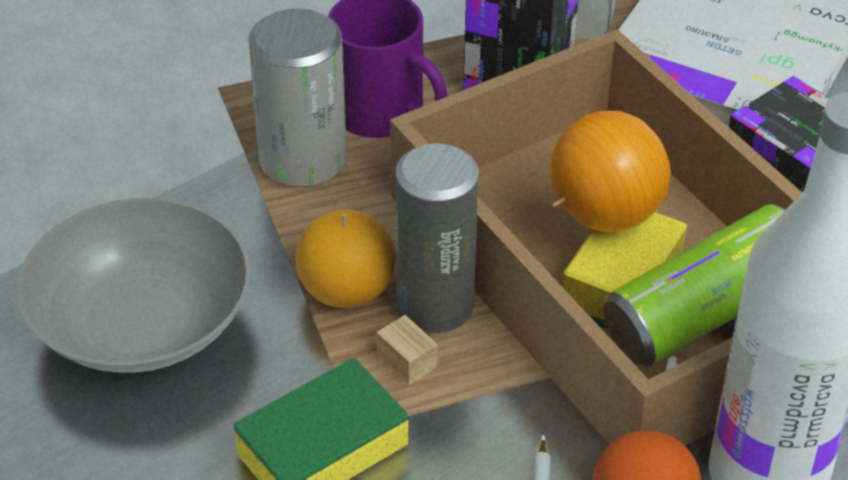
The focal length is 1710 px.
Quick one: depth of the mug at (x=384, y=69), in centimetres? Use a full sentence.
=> In this image, the depth of the mug at (x=384, y=69) is roughly 126.8 cm.
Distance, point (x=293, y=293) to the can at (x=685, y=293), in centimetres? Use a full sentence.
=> The actual distance between point (x=293, y=293) and the can at (x=685, y=293) is close to 28.8 cm.
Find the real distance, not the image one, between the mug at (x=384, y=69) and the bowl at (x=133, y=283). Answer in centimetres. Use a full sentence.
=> Measured point to point, the mug at (x=384, y=69) and the bowl at (x=133, y=283) are 24.4 cm apart.
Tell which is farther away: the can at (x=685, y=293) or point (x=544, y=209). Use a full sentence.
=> Between the can at (x=685, y=293) and point (x=544, y=209), the more distant from the lens is point (x=544, y=209).
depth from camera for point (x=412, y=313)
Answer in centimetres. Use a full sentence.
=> The scene depth at point (x=412, y=313) is 115.9 cm.
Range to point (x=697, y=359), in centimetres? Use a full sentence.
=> The picture puts point (x=697, y=359) at a depth of 105.7 cm.
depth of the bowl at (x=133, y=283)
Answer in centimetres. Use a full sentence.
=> The picture puts the bowl at (x=133, y=283) at a depth of 120.0 cm.
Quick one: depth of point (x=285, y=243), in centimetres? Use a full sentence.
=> Point (x=285, y=243) lies at roughly 123.3 cm from the camera.
